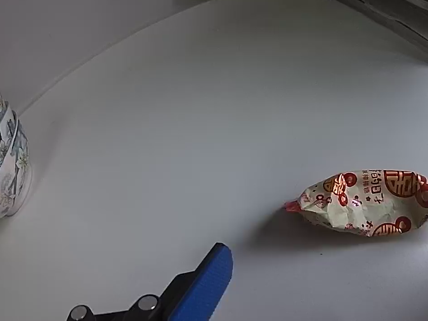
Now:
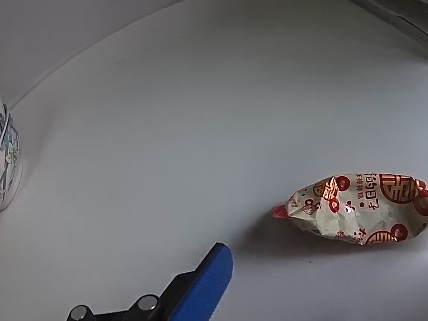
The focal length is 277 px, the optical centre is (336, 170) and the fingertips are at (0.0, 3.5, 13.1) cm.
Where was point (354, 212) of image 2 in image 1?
[361, 206]
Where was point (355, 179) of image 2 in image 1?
[362, 176]
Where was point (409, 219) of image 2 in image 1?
[412, 211]
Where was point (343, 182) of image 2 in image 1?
[350, 179]
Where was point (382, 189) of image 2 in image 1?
[386, 184]
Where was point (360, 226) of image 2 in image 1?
[367, 219]
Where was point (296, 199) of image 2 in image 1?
[308, 194]
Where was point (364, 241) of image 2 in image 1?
[371, 233]
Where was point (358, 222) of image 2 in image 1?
[365, 215]
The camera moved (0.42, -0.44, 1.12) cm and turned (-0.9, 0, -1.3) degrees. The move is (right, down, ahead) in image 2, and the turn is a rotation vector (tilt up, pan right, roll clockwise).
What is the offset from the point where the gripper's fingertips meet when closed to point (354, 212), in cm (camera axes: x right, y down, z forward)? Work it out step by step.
In image 1: (361, 206)
Lens distortion: small
With the camera's turn undone = (361, 206) rotated by (0.9, 0, 1.3) degrees = (360, 202)
Shift in y = 202 - 212 = -10 px
Pixels from centre = 202 - 170 = 32 px
Depth = (focal length * move down - pixels from centre * move ahead) / shift = (277 * (-0.44) - 32 * 1.12) / (-10) = (-121.88 - 35.84) / (-10) = -157.72 / (-10) = 15.8 cm
Right of the camera = (x - centre x) * depth / focal length = (354 - 336) * 15.8 / 277 = 1.0 cm
Down from the camera = (y - centre y) * depth / focal length = (212 - 170) * 15.8 / 277 = 2.4 cm
Offset = (right, down, depth) - fingertips = (1.0, 2.4, 15.8) - (0.0, 3.5, 13.1) = (1.0, -1.1, 2.7) cm
Would the fingertips close on that exact spot? no
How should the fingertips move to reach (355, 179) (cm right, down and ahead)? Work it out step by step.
In image 1: (362, 176)
Lens distortion: small
With the camera's turn undone = (362, 176) rotated by (0.9, 0, 1.3) degrees = (362, 172)
Shift in x = 362 - 355 = 7 px, too small to triangulate
Depth by eye ≈ 16.0 cm
Right of the camera = (x - centre x) * depth / focal length = (355 - 336) * 16.0 / 277 = 1.1 cm
Down from the camera = (y - centre y) * depth / focal length = (179 - 170) * 16.0 / 277 = 0.5 cm
Offset = (right, down, depth) - fingertips = (1.1, 0.5, 16.0) - (0.0, 3.5, 13.1) = (1.1, -3.0, 2.9) cm
Would the fingertips close on that exact spot? no
